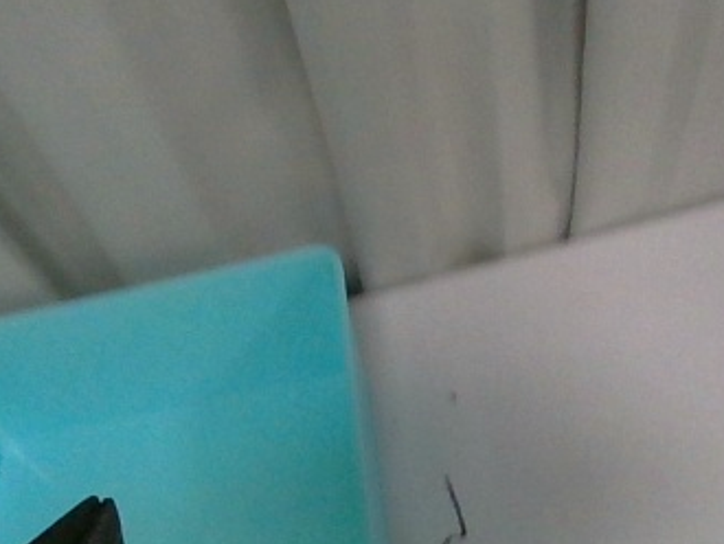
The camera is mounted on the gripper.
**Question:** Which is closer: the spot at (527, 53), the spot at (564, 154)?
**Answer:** Pretty sure it's the spot at (527, 53).

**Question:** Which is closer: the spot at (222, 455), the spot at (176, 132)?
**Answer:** Pretty sure it's the spot at (176, 132).

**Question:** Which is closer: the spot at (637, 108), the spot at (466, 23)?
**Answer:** Pretty sure it's the spot at (466, 23).

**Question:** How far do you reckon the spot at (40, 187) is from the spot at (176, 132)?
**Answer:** I'd say 73mm.

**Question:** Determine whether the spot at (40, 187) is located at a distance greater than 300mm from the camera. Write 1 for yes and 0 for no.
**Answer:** 1

